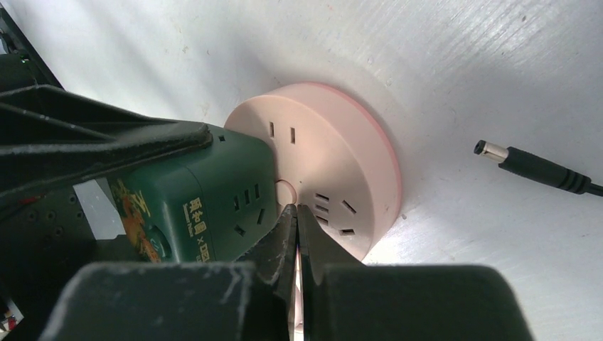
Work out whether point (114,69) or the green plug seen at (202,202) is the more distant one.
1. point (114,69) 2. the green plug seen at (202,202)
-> 1. point (114,69)
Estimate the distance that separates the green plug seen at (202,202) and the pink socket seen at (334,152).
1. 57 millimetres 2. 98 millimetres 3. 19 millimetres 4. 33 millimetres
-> 1. 57 millimetres
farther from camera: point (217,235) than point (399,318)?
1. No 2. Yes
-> 2. Yes
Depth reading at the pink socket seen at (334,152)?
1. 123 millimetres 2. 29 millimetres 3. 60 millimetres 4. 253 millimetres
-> 1. 123 millimetres
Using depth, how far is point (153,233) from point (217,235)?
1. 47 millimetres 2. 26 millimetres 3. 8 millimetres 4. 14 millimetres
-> 2. 26 millimetres
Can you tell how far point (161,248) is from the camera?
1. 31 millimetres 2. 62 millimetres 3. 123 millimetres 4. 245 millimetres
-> 3. 123 millimetres
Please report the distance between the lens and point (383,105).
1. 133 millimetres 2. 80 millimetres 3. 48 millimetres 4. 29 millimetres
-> 1. 133 millimetres
